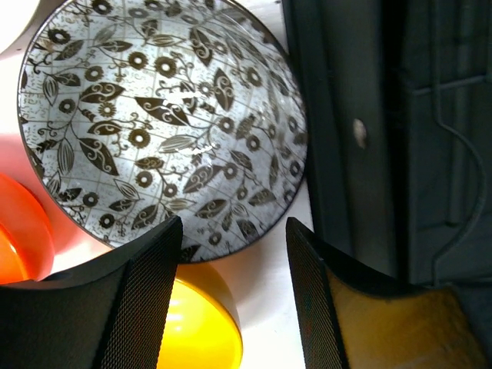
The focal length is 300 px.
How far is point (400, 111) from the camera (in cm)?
6.3
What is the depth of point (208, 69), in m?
0.148
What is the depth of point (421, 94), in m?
0.133
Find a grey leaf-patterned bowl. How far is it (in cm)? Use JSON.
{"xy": [161, 111], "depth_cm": 16.2}
